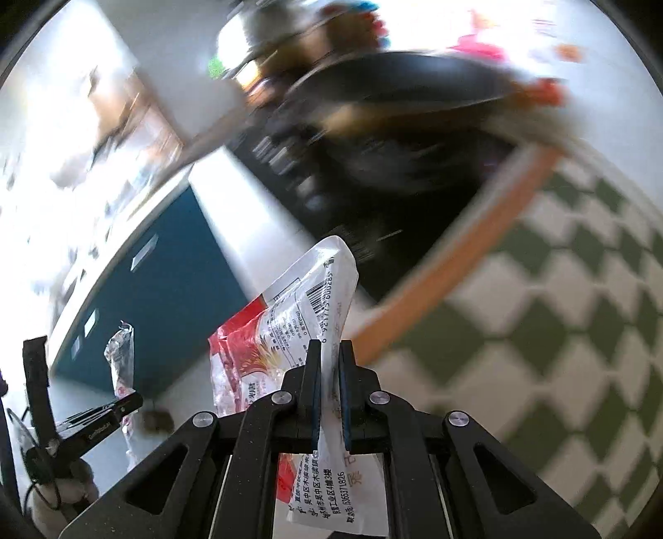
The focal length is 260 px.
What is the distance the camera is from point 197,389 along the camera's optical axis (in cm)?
116.8

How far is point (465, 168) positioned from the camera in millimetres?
339

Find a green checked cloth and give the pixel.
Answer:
(580,332)

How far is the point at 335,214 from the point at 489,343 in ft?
0.884

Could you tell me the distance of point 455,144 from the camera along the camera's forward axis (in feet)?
1.157

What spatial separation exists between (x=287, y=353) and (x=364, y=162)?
1.194 feet

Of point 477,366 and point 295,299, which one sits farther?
point 477,366

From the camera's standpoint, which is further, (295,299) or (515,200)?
(515,200)

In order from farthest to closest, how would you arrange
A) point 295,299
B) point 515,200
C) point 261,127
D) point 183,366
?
1. point 183,366
2. point 261,127
3. point 515,200
4. point 295,299

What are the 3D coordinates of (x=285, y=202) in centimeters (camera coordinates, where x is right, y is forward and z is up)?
(-8.0, 43.4, 13.3)

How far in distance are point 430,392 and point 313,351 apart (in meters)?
0.172

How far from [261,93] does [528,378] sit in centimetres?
78.1

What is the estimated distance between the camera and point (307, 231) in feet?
1.249

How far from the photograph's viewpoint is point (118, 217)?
2.198 feet

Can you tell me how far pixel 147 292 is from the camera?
825 millimetres

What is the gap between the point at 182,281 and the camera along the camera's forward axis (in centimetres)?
91.5

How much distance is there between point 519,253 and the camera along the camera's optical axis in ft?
0.825

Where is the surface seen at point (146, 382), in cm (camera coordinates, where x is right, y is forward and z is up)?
(-100.2, 106.7, -55.3)
